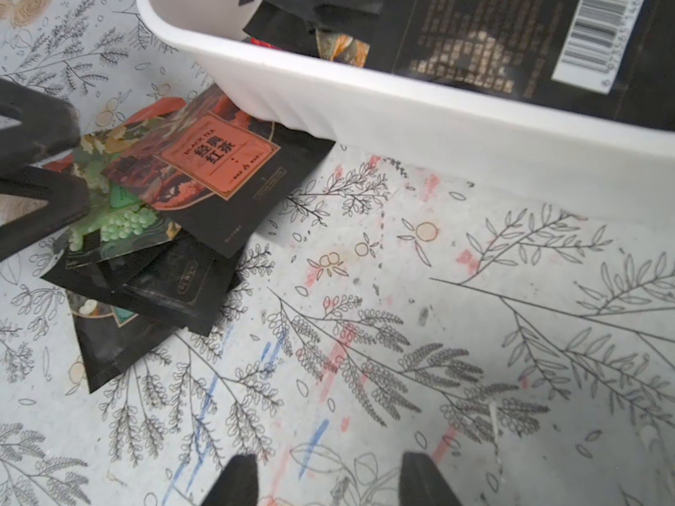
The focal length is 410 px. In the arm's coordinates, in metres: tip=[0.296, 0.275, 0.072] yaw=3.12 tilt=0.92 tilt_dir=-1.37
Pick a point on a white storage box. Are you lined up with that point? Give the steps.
White storage box: pixel (598, 165)
Where the gripper would land if lowered straight down: (375, 464)
Offset right in the image ≈ 0.073 m
Offset up in the image ≈ 0.070 m
Image right, in the arm's axes = (cos(yaw), sin(yaw)) = (cos(3.12), sin(3.12)) = (-1.000, 0.022)
Image up, in the arm's axes = (-sin(yaw), cos(yaw)) = (-0.022, -1.000)
Move = offset right × image right + offset up × image up = 0.073 × (-1.000, 0.022) + 0.070 × (-0.022, -1.000) = (-0.075, -0.068) m
Target = tip + move = (0.296, 0.275) + (-0.075, -0.068) = (0.221, 0.207) m
Distance to move = √((-0.075)² + (-0.068)²) = 0.101 m
Lined up (within 0.02 m)? 0.101 ≥ 0.02, so no
